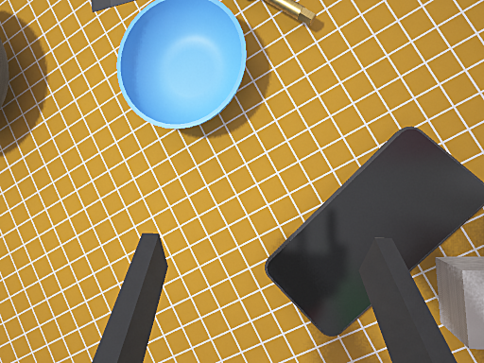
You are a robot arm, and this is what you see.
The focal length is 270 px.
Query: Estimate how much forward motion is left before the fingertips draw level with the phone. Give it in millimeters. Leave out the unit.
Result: 60
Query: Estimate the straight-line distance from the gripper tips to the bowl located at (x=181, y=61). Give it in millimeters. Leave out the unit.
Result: 169
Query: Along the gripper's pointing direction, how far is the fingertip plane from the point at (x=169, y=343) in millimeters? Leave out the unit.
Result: 14
